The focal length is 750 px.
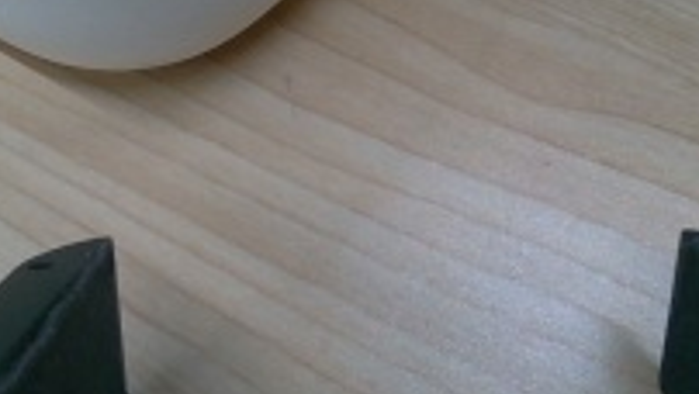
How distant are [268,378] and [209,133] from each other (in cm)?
4.6

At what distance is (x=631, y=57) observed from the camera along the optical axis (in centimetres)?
14.0

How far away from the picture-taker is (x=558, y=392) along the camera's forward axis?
107 millimetres

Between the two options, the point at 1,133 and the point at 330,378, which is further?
the point at 1,133

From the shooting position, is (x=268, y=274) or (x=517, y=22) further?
(x=517, y=22)

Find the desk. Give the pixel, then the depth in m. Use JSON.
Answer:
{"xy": [427, 209], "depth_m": 0.123}

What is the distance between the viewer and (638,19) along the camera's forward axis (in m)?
0.145

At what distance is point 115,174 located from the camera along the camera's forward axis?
127mm

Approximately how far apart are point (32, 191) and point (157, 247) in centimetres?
2.5

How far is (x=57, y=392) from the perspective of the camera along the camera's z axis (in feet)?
0.233

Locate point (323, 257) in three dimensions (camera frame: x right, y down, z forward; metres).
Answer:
(-0.004, 0.010, 0.119)

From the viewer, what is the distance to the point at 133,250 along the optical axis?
119mm

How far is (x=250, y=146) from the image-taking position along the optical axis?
0.130 meters

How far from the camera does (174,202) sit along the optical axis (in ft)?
0.408

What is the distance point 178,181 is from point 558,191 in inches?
2.49

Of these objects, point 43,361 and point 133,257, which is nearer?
point 43,361

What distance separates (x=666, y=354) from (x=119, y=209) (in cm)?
8.6

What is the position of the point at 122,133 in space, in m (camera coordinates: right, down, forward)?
(-0.040, -0.011, 0.132)
